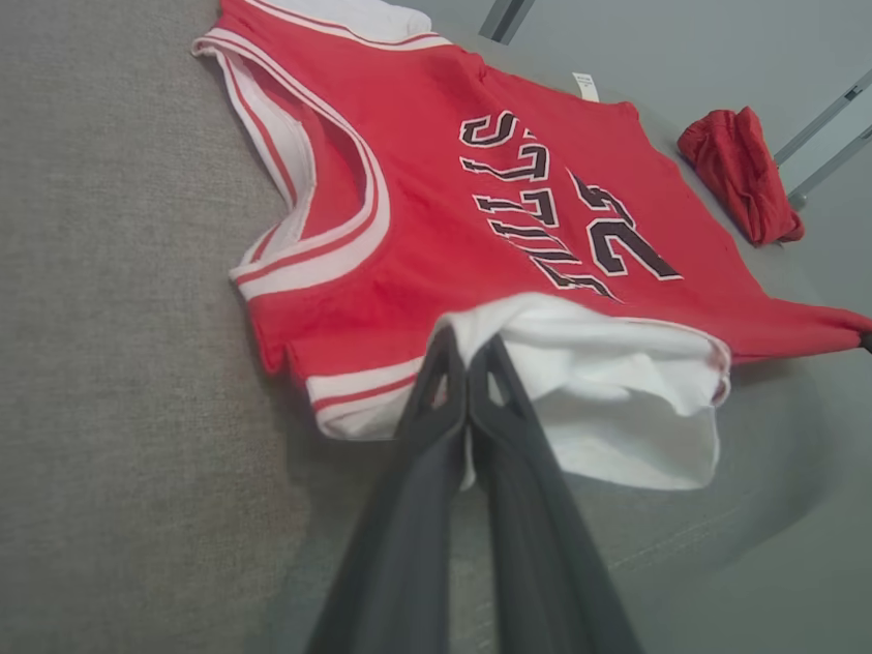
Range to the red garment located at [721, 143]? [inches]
20.6 inches

